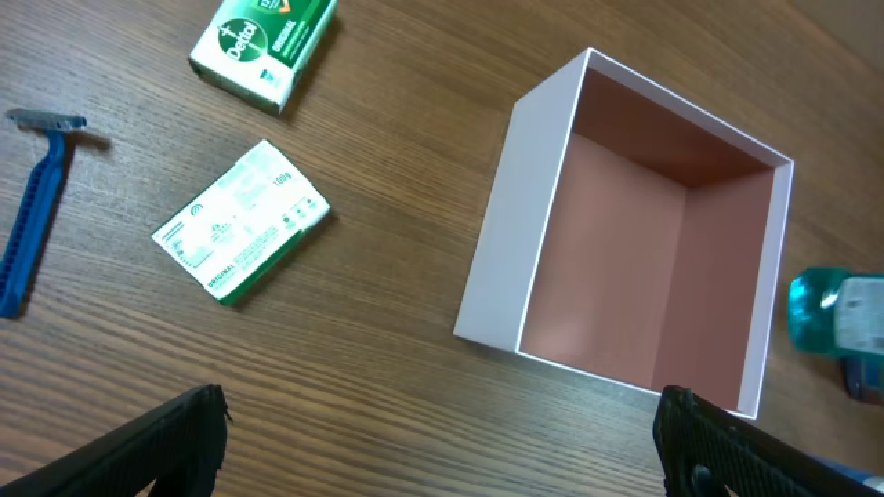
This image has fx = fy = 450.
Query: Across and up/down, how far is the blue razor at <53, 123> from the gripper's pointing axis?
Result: Left by 206 millimetres, up by 29 millimetres.
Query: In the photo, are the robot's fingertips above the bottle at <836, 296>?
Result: No.
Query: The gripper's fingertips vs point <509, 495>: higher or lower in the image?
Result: Higher.
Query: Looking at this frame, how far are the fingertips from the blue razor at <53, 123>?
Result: Roughly 268 millimetres.
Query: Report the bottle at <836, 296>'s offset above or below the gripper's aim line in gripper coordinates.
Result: Down by 125 millimetres.
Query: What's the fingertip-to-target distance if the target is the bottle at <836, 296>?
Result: Roughly 428 millimetres.
